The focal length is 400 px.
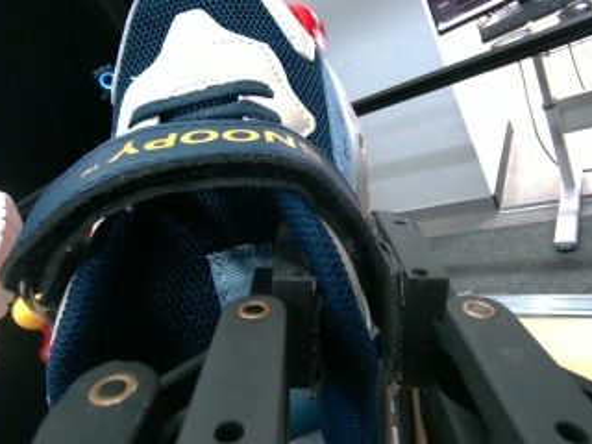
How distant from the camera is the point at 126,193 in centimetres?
7.3

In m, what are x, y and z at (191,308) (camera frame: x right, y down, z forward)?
(-0.027, 0.022, 0.103)

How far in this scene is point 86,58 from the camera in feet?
4.357

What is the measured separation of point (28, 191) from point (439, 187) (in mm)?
1542

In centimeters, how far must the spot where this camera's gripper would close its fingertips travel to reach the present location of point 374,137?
173.4

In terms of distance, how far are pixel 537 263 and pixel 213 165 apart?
1573 mm

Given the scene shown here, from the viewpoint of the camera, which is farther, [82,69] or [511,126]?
[511,126]

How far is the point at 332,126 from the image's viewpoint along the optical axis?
0.344 feet

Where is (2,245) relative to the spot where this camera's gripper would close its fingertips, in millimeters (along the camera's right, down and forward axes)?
(-278, 15, 258)

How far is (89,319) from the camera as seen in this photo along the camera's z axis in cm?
8.4

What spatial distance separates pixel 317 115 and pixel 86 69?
1476 millimetres

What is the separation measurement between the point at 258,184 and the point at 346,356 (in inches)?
1.53

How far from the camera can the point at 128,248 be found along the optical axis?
92mm

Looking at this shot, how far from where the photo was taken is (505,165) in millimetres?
1838

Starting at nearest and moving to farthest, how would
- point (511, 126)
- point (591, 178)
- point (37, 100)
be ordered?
point (37, 100) < point (591, 178) < point (511, 126)

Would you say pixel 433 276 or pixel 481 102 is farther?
pixel 481 102

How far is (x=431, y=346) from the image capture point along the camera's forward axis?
0.250 feet

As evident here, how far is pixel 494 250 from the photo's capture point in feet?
5.061

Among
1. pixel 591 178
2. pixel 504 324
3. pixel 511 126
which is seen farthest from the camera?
pixel 511 126

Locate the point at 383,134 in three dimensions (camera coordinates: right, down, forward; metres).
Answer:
(0.385, -0.384, 1.746)

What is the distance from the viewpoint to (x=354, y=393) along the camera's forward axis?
0.272 feet

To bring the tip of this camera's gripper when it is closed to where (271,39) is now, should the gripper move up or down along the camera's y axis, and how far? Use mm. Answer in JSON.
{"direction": "up", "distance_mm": 54}

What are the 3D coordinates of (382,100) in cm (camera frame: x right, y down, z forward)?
(23.2, -32.6, 107.3)

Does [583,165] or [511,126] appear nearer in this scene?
[583,165]

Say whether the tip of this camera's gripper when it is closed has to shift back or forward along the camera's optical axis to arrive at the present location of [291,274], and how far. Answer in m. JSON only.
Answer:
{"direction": "back", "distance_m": 0.036}

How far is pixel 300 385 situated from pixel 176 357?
41mm

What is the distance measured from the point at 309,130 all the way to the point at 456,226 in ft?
5.960
